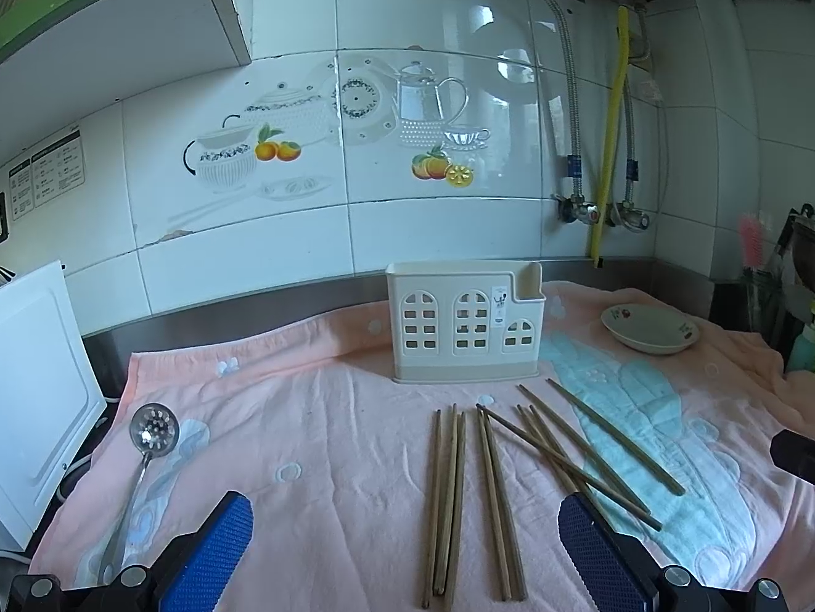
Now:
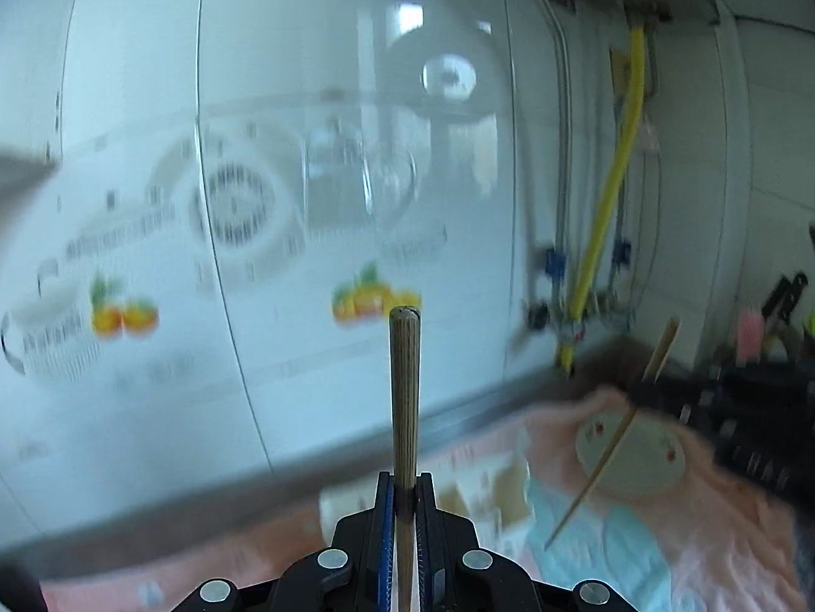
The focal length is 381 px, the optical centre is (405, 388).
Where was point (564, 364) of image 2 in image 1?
[593, 257]
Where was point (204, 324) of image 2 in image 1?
[329, 161]
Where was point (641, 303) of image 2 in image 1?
[665, 227]
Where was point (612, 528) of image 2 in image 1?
[628, 367]
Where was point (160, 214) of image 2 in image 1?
[311, 95]
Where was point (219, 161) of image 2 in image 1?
[348, 74]
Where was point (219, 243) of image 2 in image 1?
[344, 117]
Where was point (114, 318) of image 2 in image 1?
[271, 149]
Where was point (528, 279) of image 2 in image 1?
[555, 178]
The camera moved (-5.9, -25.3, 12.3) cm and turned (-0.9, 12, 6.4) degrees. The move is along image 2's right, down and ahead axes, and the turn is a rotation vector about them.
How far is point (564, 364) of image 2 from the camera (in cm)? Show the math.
Match in image 1: (593, 257)
Lens distortion: too large to triangulate
Estimated depth ≈ 55.7 cm
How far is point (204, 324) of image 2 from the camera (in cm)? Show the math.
Match in image 1: (329, 161)
Lens distortion: too large to triangulate
Estimated depth ≈ 29.8 cm
